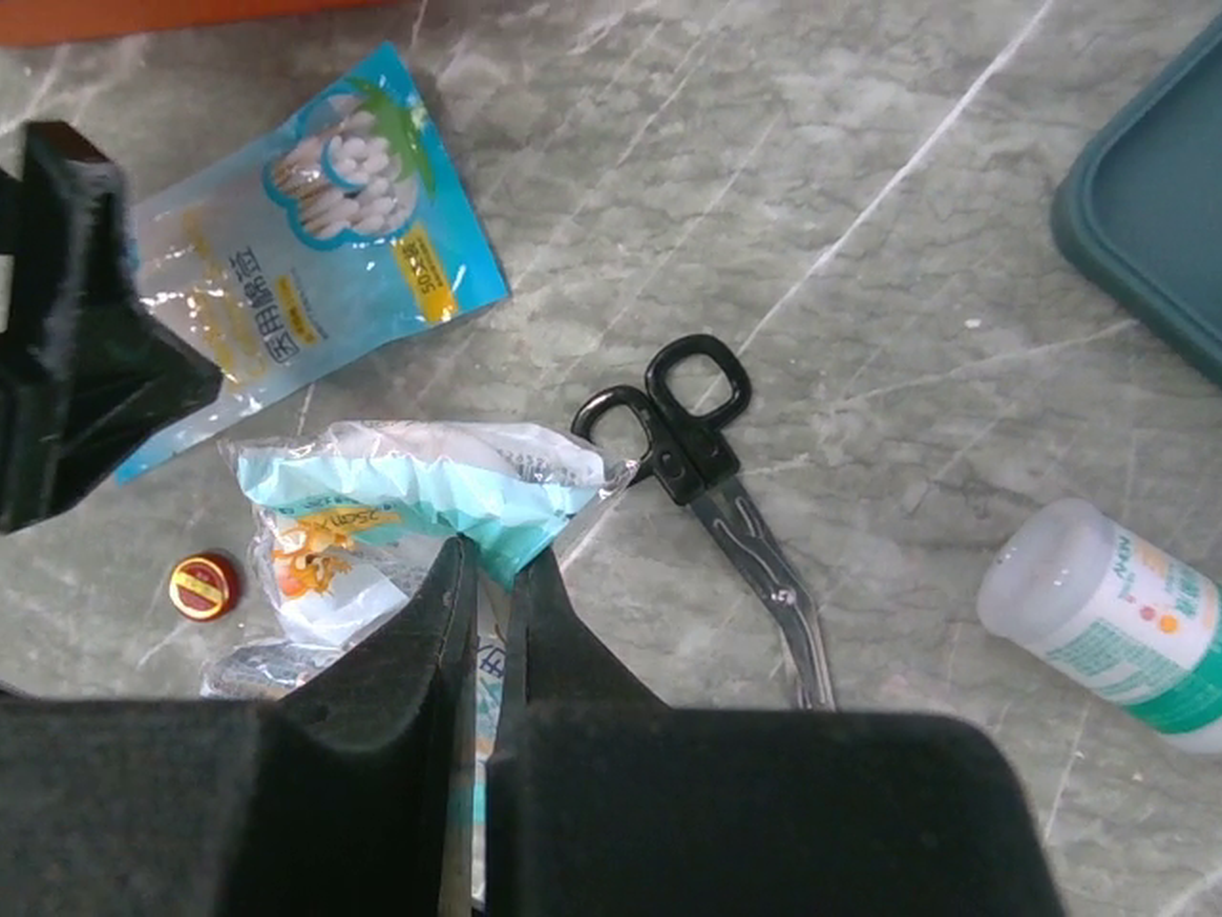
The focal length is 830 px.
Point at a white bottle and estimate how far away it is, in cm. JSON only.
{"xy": [1190, 658], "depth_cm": 21.4}
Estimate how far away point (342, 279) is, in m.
0.289
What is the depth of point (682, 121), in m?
0.279
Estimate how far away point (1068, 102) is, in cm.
25.5
